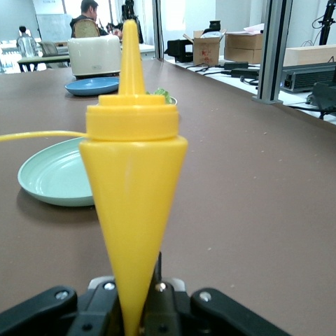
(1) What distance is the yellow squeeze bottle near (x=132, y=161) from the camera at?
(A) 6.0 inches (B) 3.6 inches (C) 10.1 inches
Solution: B
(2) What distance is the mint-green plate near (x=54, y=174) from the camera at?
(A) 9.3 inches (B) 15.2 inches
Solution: B
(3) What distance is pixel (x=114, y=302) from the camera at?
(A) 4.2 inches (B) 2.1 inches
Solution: A
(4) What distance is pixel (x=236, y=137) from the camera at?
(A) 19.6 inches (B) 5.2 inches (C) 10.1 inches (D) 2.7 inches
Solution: A
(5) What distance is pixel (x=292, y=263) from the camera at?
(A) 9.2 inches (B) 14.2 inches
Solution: A
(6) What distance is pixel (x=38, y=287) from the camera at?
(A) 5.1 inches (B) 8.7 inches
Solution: B
